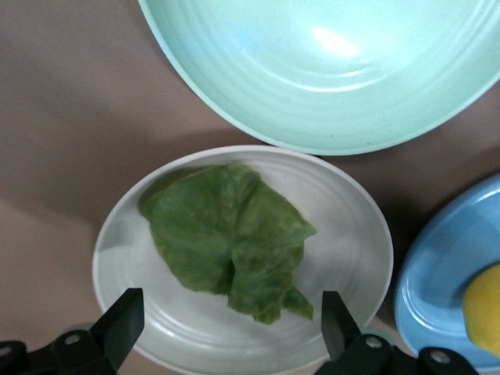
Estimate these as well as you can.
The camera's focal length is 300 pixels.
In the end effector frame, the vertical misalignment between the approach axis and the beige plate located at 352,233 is 2.9cm up.
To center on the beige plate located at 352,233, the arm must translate right.
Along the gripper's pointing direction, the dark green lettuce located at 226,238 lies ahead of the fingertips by 2.5cm.
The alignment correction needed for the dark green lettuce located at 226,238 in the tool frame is 0.6cm to the left and 3.1cm up.
